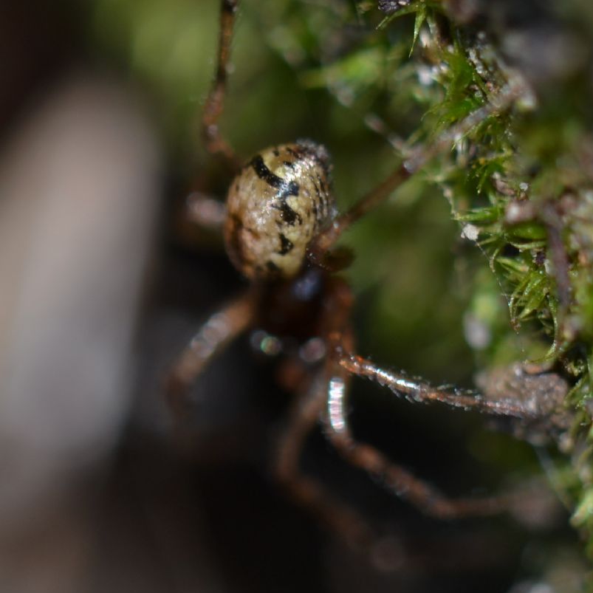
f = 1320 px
How far is the spider located at (309,285) from where the picture was taken?
(A) 2.7 cm
(B) 1.7 cm
(C) 0.7 cm
(D) 1.1 cm
Answer: (A) 2.7 cm
Pixel (51,488) is less than 4 cm from camera, true?
(A) Yes
(B) No
Answer: (A) Yes
Estimate how far from the lens pixel (501,328) is.
(A) 2.4 cm
(B) 4.6 cm
(C) 1.2 cm
Answer: (A) 2.4 cm
i need the depth for pixel (95,413)
(A) 5.9 cm
(B) 3.0 cm
Answer: (B) 3.0 cm
At what distance from the camera does pixel (371,510) appear?
(A) 1.8 cm
(B) 3.0 cm
Answer: (B) 3.0 cm
How far off is the spider located at (309,285) from pixel (371,510)?
Answer: 0.6 cm
